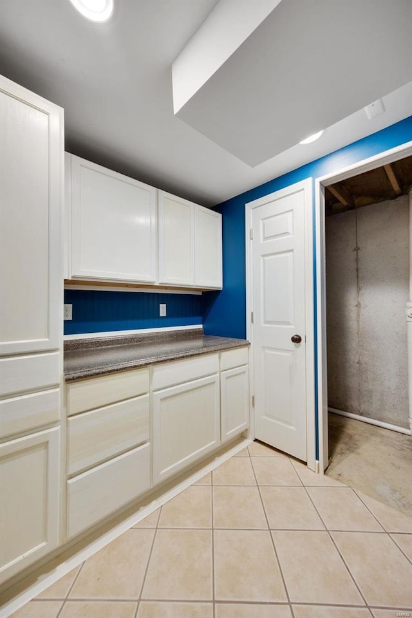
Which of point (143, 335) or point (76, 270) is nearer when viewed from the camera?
point (76, 270)

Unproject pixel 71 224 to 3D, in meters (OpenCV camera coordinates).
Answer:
(-0.82, -0.52, 1.47)

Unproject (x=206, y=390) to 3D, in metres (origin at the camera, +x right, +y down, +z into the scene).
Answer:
(0.01, 0.62, 1.81)

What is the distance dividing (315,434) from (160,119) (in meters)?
2.32

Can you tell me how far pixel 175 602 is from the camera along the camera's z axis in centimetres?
99

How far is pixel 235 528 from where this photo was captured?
1323 mm

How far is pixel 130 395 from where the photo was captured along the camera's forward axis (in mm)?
1374

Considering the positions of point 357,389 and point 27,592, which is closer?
point 27,592

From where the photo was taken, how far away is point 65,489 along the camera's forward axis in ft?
3.72

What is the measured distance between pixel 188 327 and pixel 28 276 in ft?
5.46

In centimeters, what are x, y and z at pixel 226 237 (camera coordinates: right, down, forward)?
(21, -73, 241)

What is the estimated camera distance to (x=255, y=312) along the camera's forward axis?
214 cm

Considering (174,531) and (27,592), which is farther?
(174,531)

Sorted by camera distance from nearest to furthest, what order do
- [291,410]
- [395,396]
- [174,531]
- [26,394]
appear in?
[26,394] < [174,531] < [291,410] < [395,396]

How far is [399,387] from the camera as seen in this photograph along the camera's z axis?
231 centimetres

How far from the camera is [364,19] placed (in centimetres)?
72

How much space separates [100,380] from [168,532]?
921mm

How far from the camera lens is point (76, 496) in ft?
3.81

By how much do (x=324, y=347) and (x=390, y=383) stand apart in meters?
1.20

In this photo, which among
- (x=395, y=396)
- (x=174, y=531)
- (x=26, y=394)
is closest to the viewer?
(x=26, y=394)

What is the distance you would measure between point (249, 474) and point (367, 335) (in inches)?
72.3

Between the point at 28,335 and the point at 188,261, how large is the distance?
1.38 meters

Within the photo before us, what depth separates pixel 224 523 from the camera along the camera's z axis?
4.45 ft
